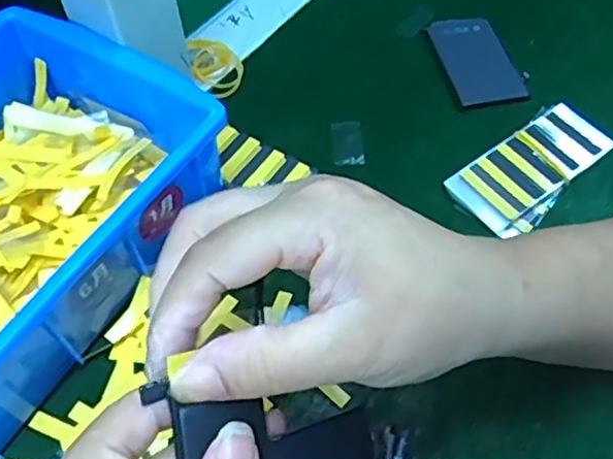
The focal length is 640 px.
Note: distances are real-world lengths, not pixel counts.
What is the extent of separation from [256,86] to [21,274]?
0.595 ft

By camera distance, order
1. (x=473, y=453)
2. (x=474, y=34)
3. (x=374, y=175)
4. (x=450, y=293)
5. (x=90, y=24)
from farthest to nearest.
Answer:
(x=474, y=34)
(x=374, y=175)
(x=90, y=24)
(x=473, y=453)
(x=450, y=293)

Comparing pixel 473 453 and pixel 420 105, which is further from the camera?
pixel 420 105

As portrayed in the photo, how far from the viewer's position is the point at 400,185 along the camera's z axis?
36.3 centimetres

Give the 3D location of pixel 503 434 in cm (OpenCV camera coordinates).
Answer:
(8.9, 9.2, 28.1)

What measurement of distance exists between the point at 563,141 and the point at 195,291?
0.27 metres

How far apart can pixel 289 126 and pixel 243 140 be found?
1.20 inches

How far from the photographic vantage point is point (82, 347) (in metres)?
0.32

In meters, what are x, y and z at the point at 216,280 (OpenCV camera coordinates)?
(-0.026, 0.015, 0.193)

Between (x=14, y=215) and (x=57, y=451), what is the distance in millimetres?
109

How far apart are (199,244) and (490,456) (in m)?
0.17

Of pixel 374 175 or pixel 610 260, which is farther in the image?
pixel 374 175

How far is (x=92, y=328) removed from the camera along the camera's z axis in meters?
0.32

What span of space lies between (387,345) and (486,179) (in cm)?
19.3

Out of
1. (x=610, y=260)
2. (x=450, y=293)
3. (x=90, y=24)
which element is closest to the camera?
(x=450, y=293)

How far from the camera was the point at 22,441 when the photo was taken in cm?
29.3

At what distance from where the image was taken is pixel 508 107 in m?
0.39

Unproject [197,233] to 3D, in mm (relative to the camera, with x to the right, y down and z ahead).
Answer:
(-34, 1, 213)

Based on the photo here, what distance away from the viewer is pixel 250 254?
192 mm

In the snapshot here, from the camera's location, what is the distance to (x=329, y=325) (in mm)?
188

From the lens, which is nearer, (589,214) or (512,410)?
(512,410)

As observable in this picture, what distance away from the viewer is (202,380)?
192mm

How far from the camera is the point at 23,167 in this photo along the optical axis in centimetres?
34.1
